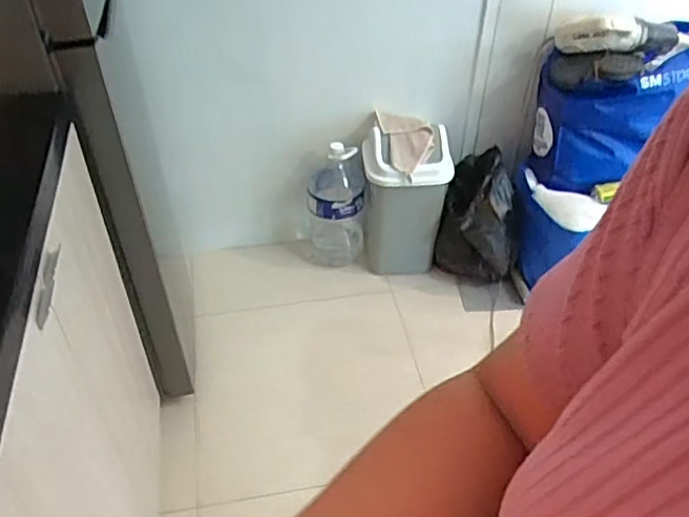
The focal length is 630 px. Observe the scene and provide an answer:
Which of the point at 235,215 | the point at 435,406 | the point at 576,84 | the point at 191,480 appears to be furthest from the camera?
the point at 235,215

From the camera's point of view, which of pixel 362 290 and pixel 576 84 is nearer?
pixel 576 84

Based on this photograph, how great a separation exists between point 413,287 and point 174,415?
759 millimetres

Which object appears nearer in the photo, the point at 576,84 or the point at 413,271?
the point at 576,84

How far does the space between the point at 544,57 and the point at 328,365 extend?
0.979 meters

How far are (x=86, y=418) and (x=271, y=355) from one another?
2.871ft

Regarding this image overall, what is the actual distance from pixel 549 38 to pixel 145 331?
3.948 ft

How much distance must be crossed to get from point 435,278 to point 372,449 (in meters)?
1.503

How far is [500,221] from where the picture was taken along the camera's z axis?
1.702 meters

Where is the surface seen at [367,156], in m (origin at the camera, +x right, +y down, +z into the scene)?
(0.058, -0.257, 1.603)

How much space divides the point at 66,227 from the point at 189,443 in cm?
62.3

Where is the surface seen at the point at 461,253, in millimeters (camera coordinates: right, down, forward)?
(319, -12, 1719)

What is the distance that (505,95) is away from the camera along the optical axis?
5.782ft

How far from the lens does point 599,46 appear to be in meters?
1.505

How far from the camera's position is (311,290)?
180.3 centimetres

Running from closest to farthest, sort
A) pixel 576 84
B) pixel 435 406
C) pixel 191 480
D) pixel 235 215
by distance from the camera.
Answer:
pixel 435 406, pixel 191 480, pixel 576 84, pixel 235 215

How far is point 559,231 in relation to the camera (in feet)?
5.618

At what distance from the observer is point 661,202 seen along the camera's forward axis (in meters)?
0.231

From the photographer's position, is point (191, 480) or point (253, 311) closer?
point (191, 480)

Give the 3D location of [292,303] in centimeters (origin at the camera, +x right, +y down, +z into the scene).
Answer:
(-14.5, 12.6, 177.2)

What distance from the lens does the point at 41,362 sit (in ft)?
2.373

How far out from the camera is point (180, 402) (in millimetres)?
1485

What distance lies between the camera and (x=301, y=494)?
137.5 centimetres
